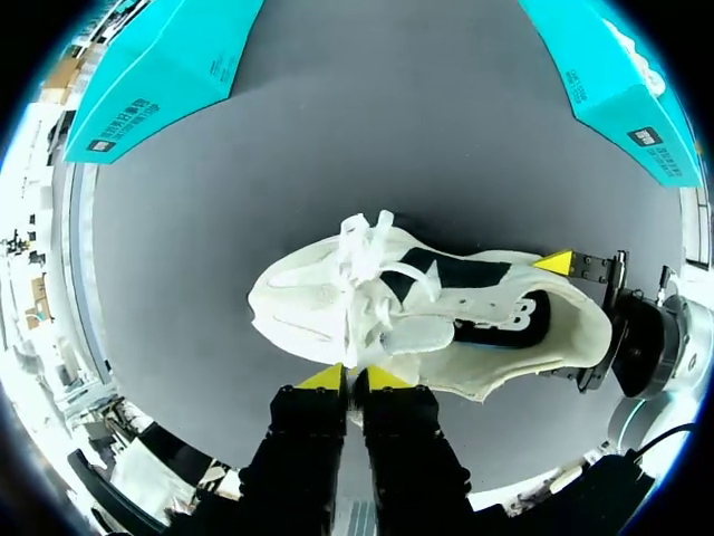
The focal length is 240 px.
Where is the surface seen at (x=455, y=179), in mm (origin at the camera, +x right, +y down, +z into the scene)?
(91, -85, 187)

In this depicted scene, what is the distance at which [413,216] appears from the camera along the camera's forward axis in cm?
19.9

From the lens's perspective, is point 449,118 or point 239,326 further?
point 239,326

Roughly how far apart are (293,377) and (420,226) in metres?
0.212

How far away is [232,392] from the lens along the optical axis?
27.2 cm

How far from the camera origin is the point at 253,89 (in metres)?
0.190

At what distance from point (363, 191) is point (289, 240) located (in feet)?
0.272

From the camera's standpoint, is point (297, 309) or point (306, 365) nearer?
point (297, 309)

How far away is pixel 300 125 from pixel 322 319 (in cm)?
18.4

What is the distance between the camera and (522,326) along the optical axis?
0.164 meters

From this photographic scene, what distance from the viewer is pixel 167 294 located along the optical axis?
257 millimetres

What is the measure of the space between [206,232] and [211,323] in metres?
0.112

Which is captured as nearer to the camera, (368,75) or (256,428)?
(368,75)

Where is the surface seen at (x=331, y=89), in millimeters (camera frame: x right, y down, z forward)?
(-23, -184, 183)

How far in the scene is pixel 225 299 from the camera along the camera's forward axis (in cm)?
24.2

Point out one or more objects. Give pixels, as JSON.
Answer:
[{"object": "dark insole", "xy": [501, 325]}, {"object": "tongue", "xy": [418, 332]}]

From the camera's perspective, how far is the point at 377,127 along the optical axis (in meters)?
0.187

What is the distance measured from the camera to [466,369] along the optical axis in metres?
0.162
